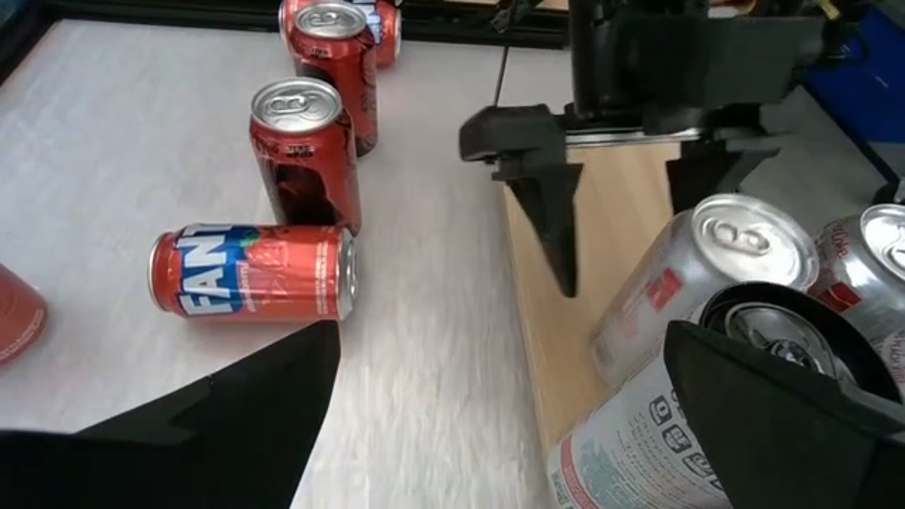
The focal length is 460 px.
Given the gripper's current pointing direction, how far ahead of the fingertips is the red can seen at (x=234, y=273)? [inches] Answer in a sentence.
The approach-axis offset between the TCP and the red can seen at (x=234, y=273) is 6.4 in.
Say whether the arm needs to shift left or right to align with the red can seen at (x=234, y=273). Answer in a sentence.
For alignment with the red can seen at (x=234, y=273), the direction of travel is left.
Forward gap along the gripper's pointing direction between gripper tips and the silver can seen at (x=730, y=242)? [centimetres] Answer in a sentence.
The axial distance from the jaws to the silver can seen at (x=730, y=242) is 9.0 cm.
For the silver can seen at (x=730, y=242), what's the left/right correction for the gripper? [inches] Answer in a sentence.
Taken left-right from the claw, the silver can seen at (x=730, y=242) is located 4.2 in to the right.
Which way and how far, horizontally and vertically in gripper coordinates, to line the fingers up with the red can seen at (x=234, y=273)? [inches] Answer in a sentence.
It's 5.8 in to the left and 1.9 in down in the gripper's frame.
